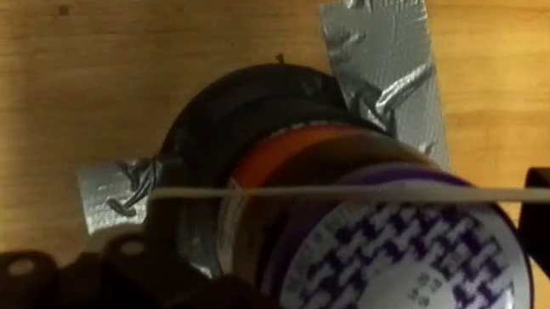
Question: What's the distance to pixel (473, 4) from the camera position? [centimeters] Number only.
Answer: 28.0

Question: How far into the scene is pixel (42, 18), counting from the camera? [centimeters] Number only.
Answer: 24.2

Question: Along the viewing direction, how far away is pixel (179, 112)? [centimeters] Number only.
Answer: 26.2

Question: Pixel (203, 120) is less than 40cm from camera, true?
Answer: Yes

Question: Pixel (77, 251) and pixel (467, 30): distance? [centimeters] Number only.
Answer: 19.7

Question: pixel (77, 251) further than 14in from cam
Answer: No

